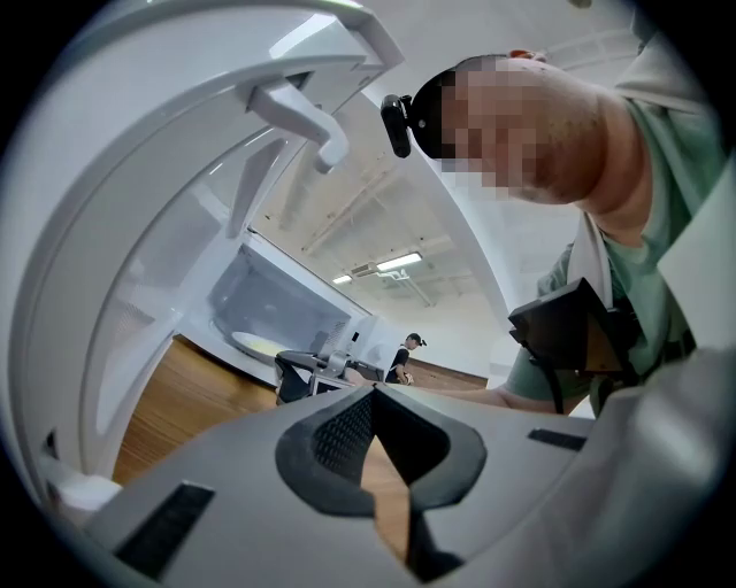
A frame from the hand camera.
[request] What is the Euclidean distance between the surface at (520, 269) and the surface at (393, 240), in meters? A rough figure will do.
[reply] Around 2.45 meters.
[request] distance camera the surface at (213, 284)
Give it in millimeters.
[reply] Around 268 millimeters.
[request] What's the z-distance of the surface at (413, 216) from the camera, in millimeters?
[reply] Around 2824 millimeters.
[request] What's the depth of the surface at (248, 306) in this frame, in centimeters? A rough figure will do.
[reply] Around 47 centimeters.
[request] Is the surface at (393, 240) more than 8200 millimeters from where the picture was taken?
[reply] No.
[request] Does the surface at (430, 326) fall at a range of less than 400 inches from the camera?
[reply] Yes.
